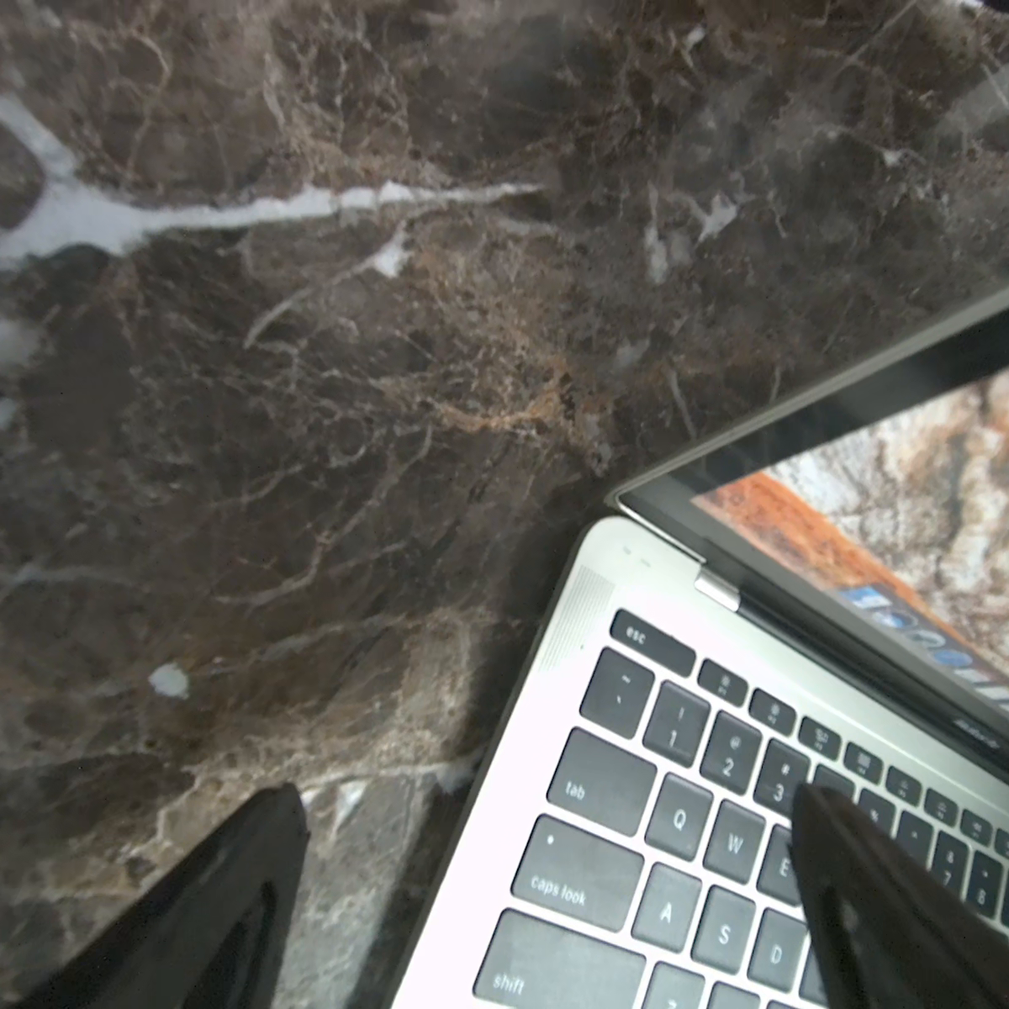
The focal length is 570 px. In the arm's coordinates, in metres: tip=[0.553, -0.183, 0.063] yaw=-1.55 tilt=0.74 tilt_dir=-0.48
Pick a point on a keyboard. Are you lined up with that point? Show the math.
Keyboard: at (708, 898)
Going straight down, the gripper lands at: (488, 760)
Offset right in the image ≈ 0.059 m
Offset up in the image ≈ -0.038 m
Image right, in the arm's axes = (cos(yaw), sin(yaw)) = (cos(-1.55), sin(-1.55)) = (0.021, -1.000)
Image up, in the arm's axes = (-sin(yaw), cos(yaw)) = (1.000, 0.021)
Move = offset right × image right + offset up × image up = 0.059 × (0.021, -1.000) + (-0.038) × (1.000, 0.021) = (-0.037, -0.060) m
Target = tip + move = (0.553, -0.183) + (-0.037, -0.060) = (0.516, -0.243) m
Length of the move = √((-0.037)² + (-0.060)²) = 0.070 m
Lined up (within 0.02 m)? 0.070 ≥ 0.02, so no
